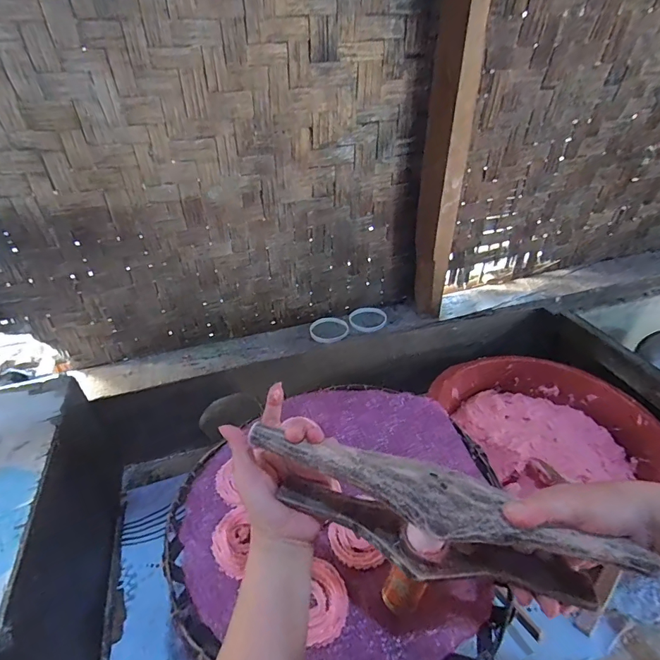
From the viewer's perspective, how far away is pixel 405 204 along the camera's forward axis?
33.76 inches

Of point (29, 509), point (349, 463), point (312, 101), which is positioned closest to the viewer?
point (349, 463)

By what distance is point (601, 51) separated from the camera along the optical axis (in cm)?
79.8

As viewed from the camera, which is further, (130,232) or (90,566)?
(130,232)

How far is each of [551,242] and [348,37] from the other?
74.7cm

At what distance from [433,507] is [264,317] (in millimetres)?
681

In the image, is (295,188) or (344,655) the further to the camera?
(295,188)

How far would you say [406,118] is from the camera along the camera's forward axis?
2.442ft

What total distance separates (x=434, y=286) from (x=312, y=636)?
709mm

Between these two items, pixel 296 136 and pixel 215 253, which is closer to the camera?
pixel 296 136

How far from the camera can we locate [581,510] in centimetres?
29.4

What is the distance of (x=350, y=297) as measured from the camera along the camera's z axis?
974 mm

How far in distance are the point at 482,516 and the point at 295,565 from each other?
0.16m

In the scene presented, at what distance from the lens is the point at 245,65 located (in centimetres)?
61.3

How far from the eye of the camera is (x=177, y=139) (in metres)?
0.65

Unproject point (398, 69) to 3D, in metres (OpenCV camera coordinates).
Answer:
(0.116, -0.446, 0.691)

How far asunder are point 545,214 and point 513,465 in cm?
67.5

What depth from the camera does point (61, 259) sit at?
0.72m

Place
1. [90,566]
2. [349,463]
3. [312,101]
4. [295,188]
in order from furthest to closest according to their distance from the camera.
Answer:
[295,188] > [312,101] > [90,566] > [349,463]

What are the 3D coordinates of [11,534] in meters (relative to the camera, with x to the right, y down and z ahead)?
(-0.341, 0.220, 0.432)

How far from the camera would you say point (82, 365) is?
870 millimetres

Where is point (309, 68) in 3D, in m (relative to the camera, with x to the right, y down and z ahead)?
(-0.033, -0.419, 0.645)

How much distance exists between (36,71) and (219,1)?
27.0 cm
